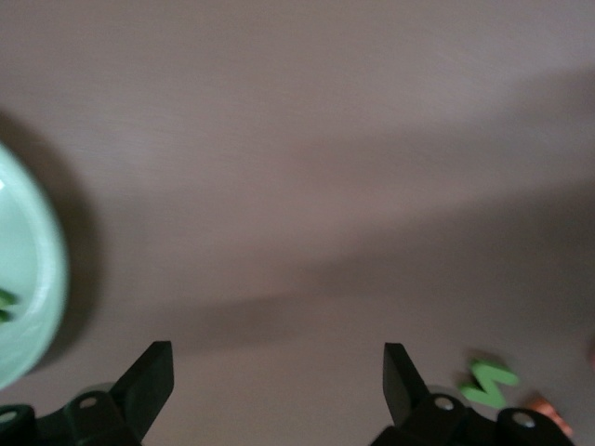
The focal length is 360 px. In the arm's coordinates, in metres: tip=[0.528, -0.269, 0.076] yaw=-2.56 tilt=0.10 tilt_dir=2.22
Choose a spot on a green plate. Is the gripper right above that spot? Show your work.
Green plate: at (33, 262)
Going straight down, the gripper lands at: (284, 294)
Offset right in the picture ≈ -0.164 m
Offset up in the picture ≈ 0.030 m
Picture right, in the arm's axes = (cos(yaw), sin(yaw)) = (cos(-2.56), sin(-2.56)) = (-0.836, -0.549)
Picture up, in the arm's axes = (-sin(yaw), cos(yaw)) = (0.549, -0.836)
Move = offset right × picture right + offset up × picture up = -0.164 × (-0.836, -0.549) + 0.030 × (0.549, -0.836) = (0.154, 0.065) m
New position = tip + move = (0.528, -0.269) + (0.154, 0.065) = (0.682, -0.204) m
Distance to move = √(0.154² + 0.065²) = 0.167 m
Lined up (within 0.02 m)? 0.167 ≥ 0.02, so no
